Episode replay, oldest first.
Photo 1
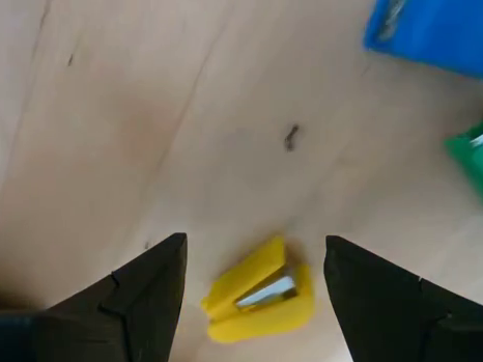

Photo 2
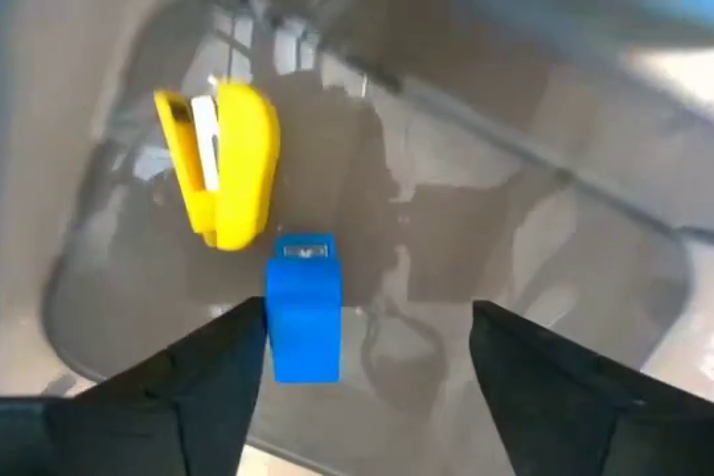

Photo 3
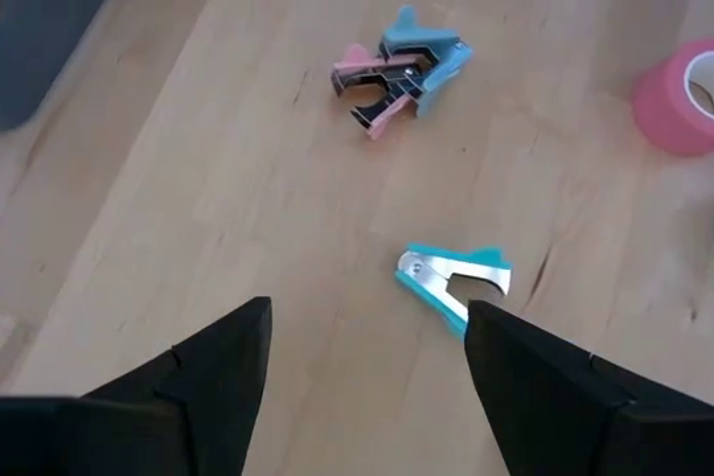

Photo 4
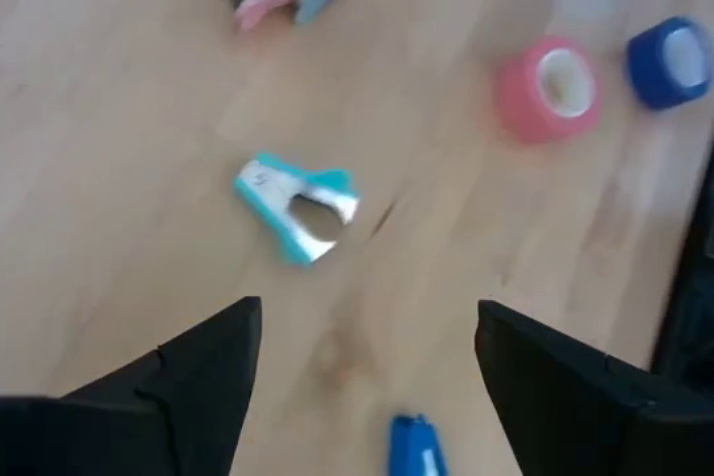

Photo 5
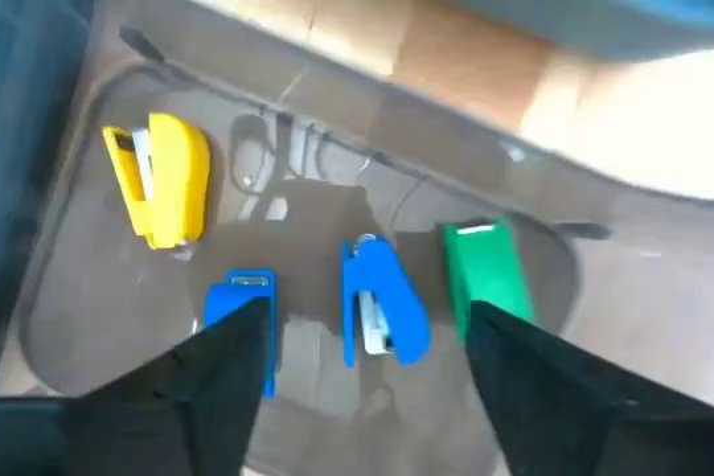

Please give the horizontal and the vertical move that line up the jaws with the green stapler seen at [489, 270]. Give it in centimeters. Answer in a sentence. The gripper is lined up with the green stapler seen at [489, 270] once it moves 3.6 cm to the right and 0.6 cm up.
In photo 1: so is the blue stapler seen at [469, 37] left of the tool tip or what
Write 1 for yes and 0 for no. 0
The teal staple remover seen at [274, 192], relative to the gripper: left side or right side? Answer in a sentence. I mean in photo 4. Horizontally, the teal staple remover seen at [274, 192] is offset from the gripper to the left.
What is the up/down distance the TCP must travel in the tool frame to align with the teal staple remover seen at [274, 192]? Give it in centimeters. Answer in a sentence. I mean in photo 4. In the tool frame, the up-or-down offset from the tool line to the teal staple remover seen at [274, 192] is 1.0 cm up.
